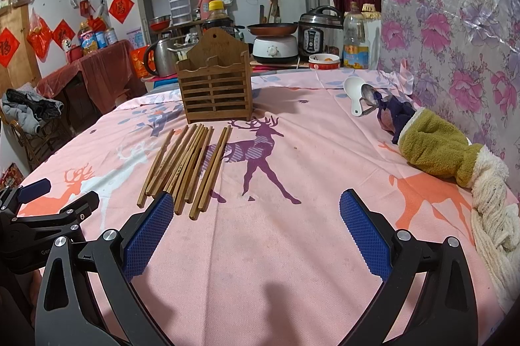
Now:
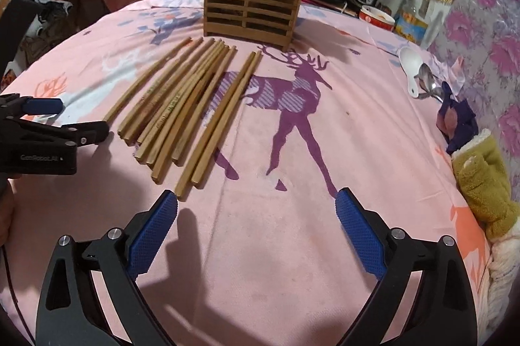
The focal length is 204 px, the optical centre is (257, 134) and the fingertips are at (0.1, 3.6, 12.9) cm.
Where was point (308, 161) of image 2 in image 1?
[268, 183]
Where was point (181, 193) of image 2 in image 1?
[193, 215]
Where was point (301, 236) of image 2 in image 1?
[266, 220]
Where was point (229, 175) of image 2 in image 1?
[220, 201]
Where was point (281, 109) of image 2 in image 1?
[248, 159]
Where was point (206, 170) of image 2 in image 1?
[206, 201]
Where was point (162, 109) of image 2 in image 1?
[172, 175]
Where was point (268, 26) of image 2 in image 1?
[231, 105]
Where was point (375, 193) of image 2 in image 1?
[319, 189]
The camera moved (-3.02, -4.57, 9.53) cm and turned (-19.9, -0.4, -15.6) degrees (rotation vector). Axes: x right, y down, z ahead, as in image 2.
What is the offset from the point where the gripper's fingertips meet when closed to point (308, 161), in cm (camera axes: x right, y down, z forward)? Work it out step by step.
Same point in image 1: (268, 183)
Lens distortion: small
With the camera's turn undone = (268, 183) rotated by (19.9, 0.4, 15.6) degrees = (265, 113)
Disparity in y = 113 - 161 = -48 px
Pixels from centre = 113 - 134 = -21 px
Depth = (focal length * move down - pixels from centre * move ahead) / disparity = (204 * (-4.57) - (-21) * 9.53) / (-48) = (-932.28 - (-200.13)) / (-48) = -732.15 / (-48) = 15.3 cm
Right of the camera: about 4.0 cm
Down from the camera: about 2.0 cm
Offset = (right, down, depth) - fingertips = (4.0, 2.0, 15.3) - (0.1, 3.6, 12.9) = (3.9, -1.6, 2.4) cm
Between the fingers? no
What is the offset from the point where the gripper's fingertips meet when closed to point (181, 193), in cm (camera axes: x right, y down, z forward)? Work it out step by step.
Same point in image 1: (193, 215)
Lens distortion: small
With the camera's turn undone = (193, 215) rotated by (19.9, 0.4, 15.6) degrees = (189, 123)
Disparity in y = 123 - 193 = -70 px
Pixels from centre = 123 - 134 = -11 px
Depth = (focal length * move down - pixels from centre * move ahead) / disparity = (204 * (-4.57) - (-11) * 9.53) / (-70) = (-932.28 - (-104.83)) / (-70) = -827.45 / (-70) = 11.8 cm
Right of the camera: about -4.7 cm
Down from the camera: about 3.7 cm
Offset = (right, down, depth) - fingertips = (-4.7, 3.7, 11.8) - (0.1, 3.6, 12.9) = (-4.8, 0.1, -1.1) cm
Between the fingers? maybe
